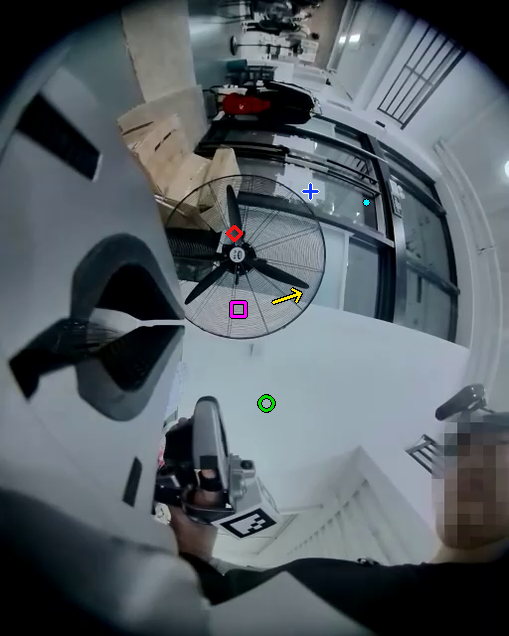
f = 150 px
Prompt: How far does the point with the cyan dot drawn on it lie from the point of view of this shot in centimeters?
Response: 124.1 cm

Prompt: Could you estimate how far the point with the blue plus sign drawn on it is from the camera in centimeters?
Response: 122.6 cm

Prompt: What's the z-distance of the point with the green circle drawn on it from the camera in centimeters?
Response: 96.5 cm

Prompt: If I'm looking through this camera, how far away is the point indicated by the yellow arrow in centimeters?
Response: 68.8 cm

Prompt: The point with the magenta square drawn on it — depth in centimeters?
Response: 76.1 cm

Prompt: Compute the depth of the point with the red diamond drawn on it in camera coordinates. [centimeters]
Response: 58.2 cm

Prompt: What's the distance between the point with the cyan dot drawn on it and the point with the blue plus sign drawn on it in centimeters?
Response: 73.5 cm

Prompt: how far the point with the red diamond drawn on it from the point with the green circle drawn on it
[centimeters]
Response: 104.3 cm

